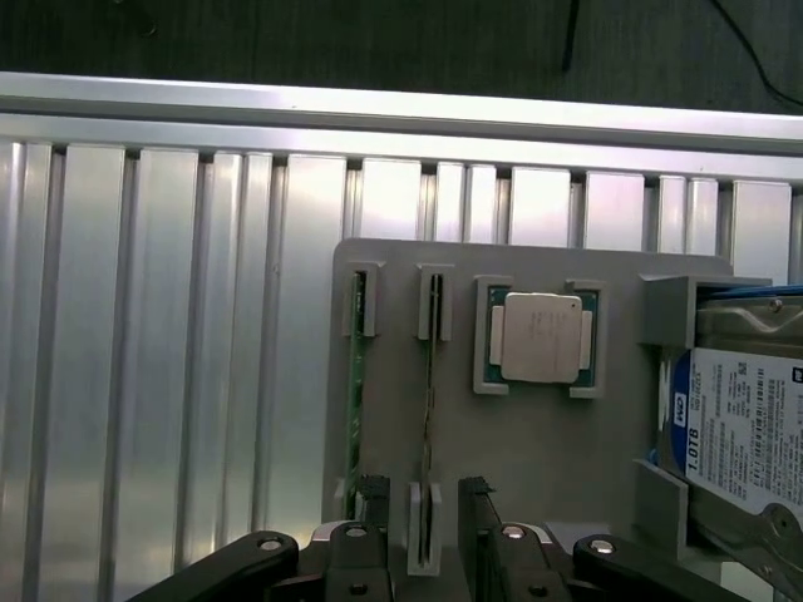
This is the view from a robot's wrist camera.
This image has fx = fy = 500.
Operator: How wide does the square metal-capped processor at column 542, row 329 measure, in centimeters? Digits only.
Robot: 3.7
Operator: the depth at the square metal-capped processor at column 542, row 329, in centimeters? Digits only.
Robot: 24.0
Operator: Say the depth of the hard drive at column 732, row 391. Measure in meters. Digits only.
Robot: 0.193
